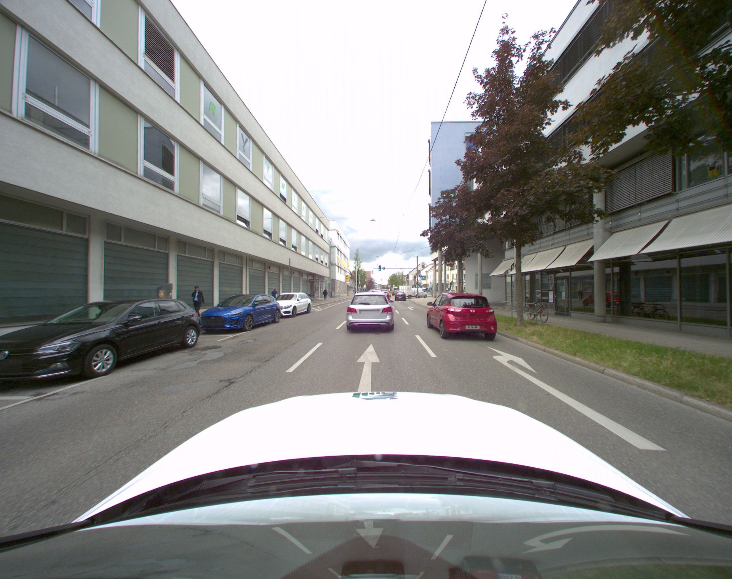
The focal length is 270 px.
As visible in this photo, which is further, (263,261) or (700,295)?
(263,261)

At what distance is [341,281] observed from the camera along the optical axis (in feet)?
203

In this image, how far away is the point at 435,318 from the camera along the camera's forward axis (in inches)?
399

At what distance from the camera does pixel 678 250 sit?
383 inches

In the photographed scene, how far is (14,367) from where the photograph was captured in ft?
14.7

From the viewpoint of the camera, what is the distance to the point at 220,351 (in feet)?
23.4

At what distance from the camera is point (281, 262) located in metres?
24.1

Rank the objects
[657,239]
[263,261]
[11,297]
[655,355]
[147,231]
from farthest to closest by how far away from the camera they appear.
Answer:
[263,261] → [147,231] → [657,239] → [11,297] → [655,355]

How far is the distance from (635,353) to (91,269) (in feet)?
50.8

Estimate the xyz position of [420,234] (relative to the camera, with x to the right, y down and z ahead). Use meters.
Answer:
(4.04, -4.28, 22.27)

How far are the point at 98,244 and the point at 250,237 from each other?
366 inches

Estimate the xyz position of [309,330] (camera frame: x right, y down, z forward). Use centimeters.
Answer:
(-238, 160, 1057)

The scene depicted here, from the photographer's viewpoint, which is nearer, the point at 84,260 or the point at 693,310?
the point at 84,260

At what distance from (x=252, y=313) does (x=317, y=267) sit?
27135mm

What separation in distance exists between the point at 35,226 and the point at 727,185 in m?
20.3

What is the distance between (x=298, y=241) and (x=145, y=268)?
18.9 m

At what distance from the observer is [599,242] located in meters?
12.3

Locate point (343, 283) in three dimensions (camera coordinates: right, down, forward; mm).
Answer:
(-6543, -1066, 65486)

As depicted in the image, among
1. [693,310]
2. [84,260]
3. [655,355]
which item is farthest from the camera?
[693,310]

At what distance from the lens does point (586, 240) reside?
45.1 ft

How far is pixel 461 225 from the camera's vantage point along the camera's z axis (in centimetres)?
1925

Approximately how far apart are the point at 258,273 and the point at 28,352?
17.7 m

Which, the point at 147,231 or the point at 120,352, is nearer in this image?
the point at 120,352
